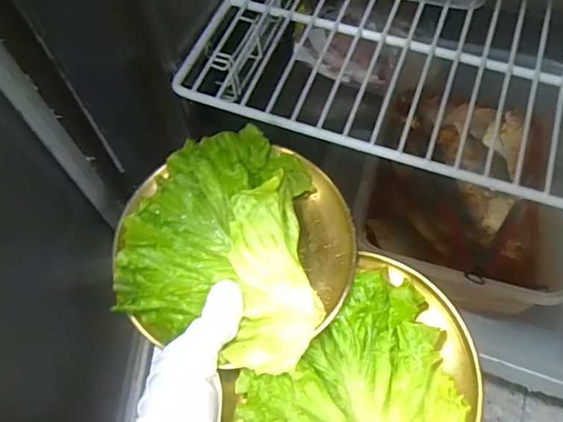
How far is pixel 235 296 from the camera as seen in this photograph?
1.075 ft

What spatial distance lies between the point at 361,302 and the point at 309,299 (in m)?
0.037

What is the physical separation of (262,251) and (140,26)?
0.764 feet

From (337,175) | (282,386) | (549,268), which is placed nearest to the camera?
(282,386)

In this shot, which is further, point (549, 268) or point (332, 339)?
point (549, 268)

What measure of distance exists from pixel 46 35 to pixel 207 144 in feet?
0.439

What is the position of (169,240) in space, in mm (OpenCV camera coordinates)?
(-78, 21, 344)

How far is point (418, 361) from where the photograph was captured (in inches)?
11.71

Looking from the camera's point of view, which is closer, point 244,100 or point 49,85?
point 49,85

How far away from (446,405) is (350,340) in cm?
6.8

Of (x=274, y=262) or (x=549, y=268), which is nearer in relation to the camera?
(x=274, y=262)

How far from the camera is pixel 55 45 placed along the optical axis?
0.360m

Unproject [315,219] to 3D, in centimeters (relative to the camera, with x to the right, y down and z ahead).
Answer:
(2.5, 0.6, 36.0)

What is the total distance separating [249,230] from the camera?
33.1 cm

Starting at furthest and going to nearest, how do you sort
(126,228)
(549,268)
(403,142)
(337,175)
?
(337,175) > (549,268) > (403,142) > (126,228)

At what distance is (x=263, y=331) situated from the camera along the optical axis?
0.315 m

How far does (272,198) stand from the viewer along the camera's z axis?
1.096 feet

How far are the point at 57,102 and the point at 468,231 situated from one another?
1.569 feet

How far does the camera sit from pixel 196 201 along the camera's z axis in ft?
1.183

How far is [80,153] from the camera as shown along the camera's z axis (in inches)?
16.83

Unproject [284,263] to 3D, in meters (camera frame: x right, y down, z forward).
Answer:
(0.002, 0.035, 0.324)

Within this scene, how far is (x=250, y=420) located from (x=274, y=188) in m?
0.148

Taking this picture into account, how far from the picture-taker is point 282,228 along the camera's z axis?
0.331 m
